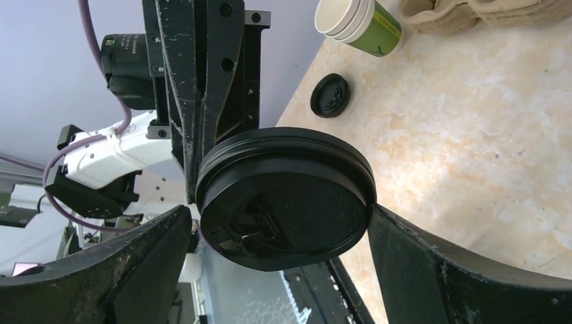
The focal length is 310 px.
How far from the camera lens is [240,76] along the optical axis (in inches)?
8.21

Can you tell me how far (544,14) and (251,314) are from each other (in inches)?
29.72

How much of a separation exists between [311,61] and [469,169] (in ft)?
1.758

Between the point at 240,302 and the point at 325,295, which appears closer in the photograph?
the point at 325,295

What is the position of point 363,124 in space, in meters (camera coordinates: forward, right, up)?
(0.579, 0.145, 0.069)

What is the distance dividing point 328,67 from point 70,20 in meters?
0.524

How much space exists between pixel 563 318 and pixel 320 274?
568 mm

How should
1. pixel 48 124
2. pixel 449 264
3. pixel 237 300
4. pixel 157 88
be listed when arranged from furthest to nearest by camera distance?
pixel 237 300, pixel 48 124, pixel 157 88, pixel 449 264

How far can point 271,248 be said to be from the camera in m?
0.154

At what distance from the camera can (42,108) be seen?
675 millimetres

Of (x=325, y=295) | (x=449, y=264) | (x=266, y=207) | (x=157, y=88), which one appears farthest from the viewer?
(x=325, y=295)

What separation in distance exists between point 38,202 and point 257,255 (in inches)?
32.44

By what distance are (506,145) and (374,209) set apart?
334 millimetres

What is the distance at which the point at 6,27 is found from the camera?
565 millimetres

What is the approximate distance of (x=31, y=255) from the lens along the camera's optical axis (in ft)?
10.818

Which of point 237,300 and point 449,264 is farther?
point 237,300

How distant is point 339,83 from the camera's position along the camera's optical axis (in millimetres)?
631

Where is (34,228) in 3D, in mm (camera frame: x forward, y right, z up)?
(3484, -2852, -760)

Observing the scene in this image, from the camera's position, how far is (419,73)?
0.502 meters

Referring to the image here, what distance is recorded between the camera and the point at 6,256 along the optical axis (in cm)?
322.7

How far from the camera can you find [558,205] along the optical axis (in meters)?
0.323

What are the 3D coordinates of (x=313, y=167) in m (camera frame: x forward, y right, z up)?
(0.125, 0.011, -0.002)

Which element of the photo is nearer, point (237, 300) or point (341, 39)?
point (341, 39)
